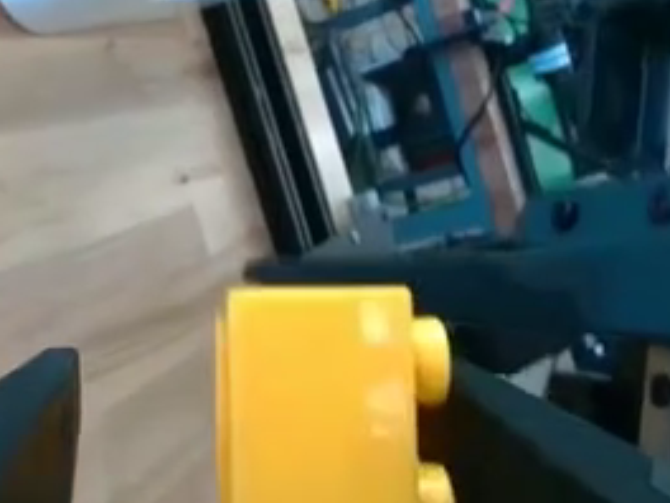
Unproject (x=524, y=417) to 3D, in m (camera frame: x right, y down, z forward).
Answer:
(0.019, 0.017, 0.089)

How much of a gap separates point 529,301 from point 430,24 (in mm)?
1444

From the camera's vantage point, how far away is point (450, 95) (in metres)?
1.567

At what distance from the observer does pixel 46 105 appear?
379 millimetres

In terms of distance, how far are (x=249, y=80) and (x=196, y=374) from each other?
218mm

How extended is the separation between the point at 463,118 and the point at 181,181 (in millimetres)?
1151

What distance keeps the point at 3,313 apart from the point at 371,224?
41.7 centimetres

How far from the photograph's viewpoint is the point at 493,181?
1574 mm

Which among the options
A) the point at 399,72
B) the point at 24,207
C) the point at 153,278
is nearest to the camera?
the point at 24,207

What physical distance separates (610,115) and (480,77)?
4.570ft

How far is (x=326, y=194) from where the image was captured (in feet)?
2.094

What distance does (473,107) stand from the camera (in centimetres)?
156.1

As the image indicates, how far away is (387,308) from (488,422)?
16 millimetres

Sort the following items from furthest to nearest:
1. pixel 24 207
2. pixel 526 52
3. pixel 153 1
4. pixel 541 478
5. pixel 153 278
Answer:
pixel 526 52 → pixel 153 278 → pixel 153 1 → pixel 24 207 → pixel 541 478

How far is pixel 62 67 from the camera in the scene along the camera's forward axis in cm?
39.7

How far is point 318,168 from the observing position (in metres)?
0.630

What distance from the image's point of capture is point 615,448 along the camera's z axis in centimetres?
8.4

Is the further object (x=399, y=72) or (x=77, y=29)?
(x=399, y=72)

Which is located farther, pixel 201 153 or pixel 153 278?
pixel 201 153

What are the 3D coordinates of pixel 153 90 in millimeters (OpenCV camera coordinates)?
(-107, -95, 474)

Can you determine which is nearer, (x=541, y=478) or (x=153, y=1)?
(x=541, y=478)

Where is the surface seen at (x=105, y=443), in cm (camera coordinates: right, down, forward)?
(-10.4, 8.7, 36.1)

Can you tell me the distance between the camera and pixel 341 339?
8.5 cm
